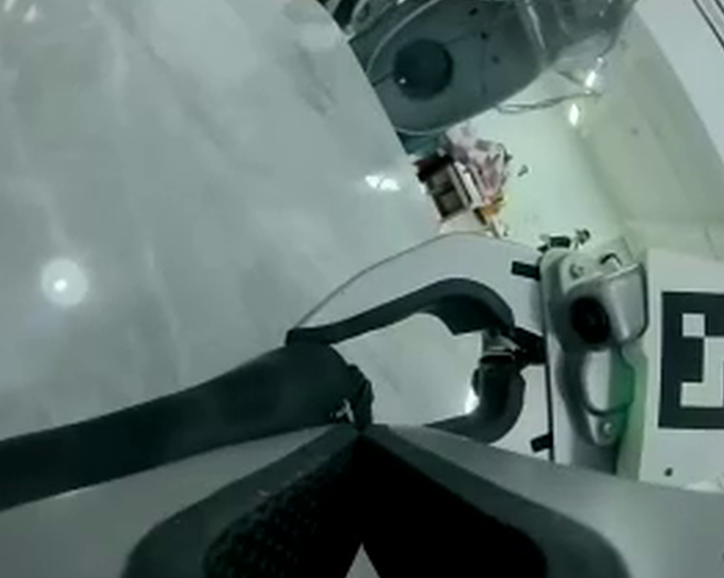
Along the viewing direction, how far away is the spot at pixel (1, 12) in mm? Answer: 122 millimeters.
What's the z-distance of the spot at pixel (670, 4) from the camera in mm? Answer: 2259 millimeters.
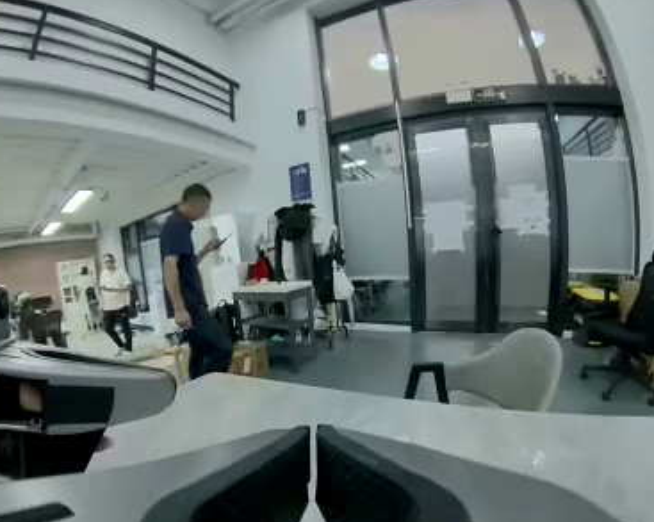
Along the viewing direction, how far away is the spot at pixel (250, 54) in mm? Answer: 3318 millimeters.
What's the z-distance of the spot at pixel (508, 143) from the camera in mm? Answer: 2452 millimeters.
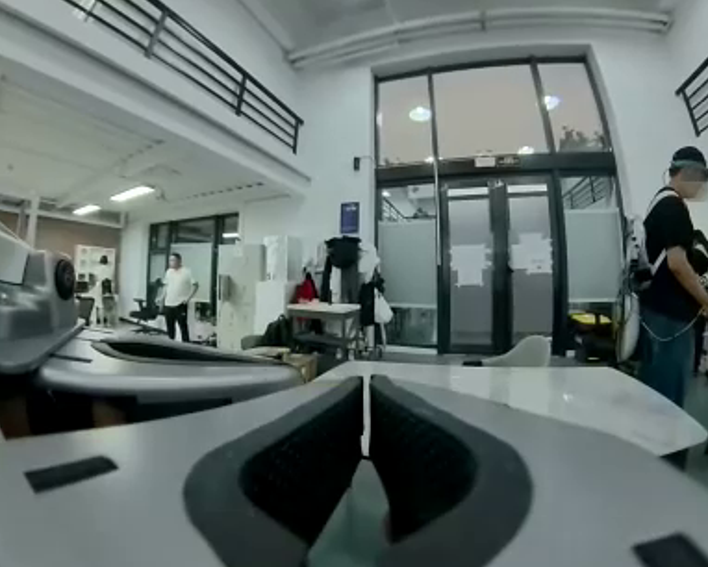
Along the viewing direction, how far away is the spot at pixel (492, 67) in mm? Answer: 3167 millimeters.
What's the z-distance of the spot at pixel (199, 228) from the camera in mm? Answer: 5116 millimeters.
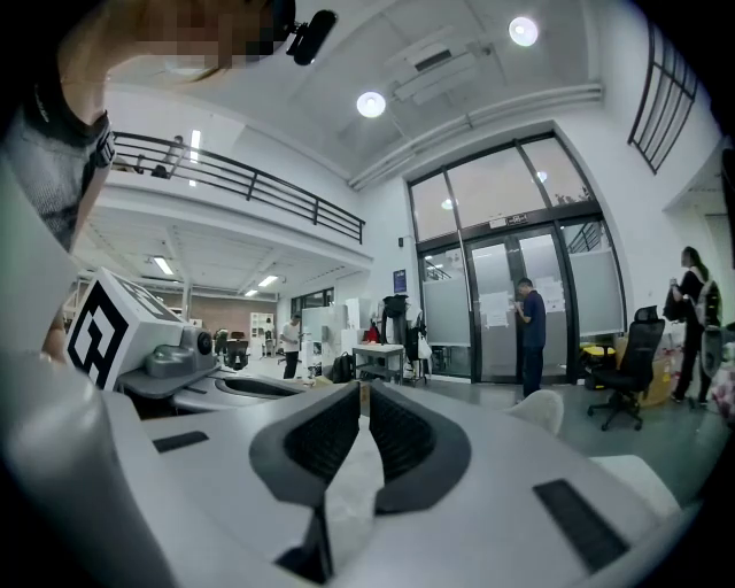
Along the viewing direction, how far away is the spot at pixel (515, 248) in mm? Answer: 2173 millimeters.
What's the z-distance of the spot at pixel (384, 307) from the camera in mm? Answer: 3003 millimeters.
